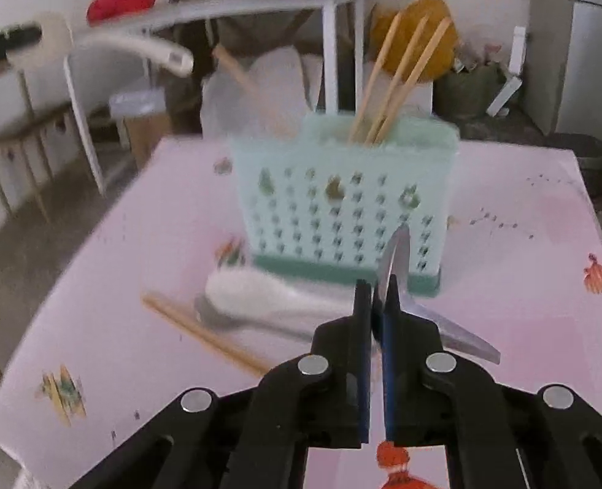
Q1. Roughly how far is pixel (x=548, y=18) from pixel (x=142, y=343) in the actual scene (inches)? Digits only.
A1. 80.7

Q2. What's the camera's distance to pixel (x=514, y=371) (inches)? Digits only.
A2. 9.9

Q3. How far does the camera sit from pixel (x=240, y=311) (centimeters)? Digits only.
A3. 34.1

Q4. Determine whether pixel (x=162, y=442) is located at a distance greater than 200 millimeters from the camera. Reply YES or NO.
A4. NO.

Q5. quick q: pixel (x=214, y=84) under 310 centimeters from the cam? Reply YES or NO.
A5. YES.

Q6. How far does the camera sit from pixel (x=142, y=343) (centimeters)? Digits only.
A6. 32.3

